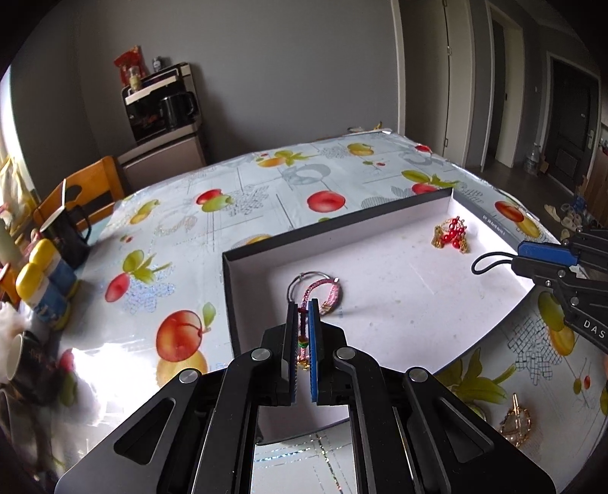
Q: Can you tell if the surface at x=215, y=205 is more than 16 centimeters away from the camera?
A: yes
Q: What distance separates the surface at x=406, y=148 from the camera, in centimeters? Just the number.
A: 47.4
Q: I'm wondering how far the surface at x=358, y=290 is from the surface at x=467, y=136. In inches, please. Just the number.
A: 92.4
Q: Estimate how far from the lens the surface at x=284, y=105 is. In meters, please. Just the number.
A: 1.152
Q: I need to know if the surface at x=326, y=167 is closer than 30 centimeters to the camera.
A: no
